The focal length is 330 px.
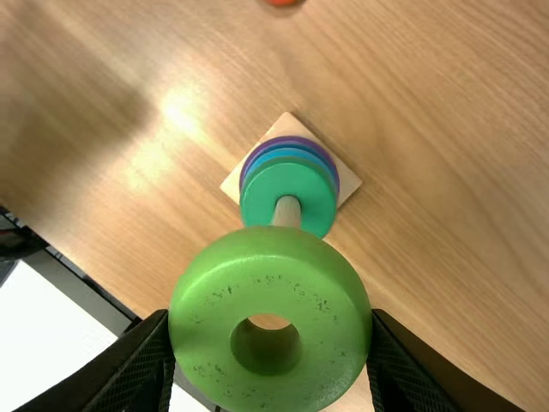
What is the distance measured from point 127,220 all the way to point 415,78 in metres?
0.279

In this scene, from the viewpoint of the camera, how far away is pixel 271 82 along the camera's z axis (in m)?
0.273

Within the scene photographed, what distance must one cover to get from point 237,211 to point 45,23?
0.738 feet

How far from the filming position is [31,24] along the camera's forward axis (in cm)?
27.7

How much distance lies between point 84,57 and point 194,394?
34.8 cm

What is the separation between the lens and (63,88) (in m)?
0.287

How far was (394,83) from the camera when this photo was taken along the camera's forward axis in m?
0.266

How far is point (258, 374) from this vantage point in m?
0.083

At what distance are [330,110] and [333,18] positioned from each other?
70mm

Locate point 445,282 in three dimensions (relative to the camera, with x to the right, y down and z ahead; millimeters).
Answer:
(161, 69, 302)

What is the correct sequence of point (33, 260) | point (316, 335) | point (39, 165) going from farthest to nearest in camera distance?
point (33, 260)
point (39, 165)
point (316, 335)

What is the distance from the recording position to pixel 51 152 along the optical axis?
0.301 meters

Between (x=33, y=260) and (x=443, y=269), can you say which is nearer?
(x=443, y=269)

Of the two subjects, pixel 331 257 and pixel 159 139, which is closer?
pixel 331 257

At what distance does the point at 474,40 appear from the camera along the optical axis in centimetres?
25.4

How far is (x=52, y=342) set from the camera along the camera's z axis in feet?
1.174

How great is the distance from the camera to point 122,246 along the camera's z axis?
1.044 ft

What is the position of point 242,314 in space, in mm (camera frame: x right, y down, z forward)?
(-6, 25, 79)

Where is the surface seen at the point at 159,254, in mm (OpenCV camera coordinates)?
(-104, 45, 317)

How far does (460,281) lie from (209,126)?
0.264 meters

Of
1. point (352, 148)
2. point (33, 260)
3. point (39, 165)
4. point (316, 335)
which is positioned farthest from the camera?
point (33, 260)

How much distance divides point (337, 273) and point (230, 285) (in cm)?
2.6

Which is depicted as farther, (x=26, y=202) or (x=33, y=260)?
(x=33, y=260)
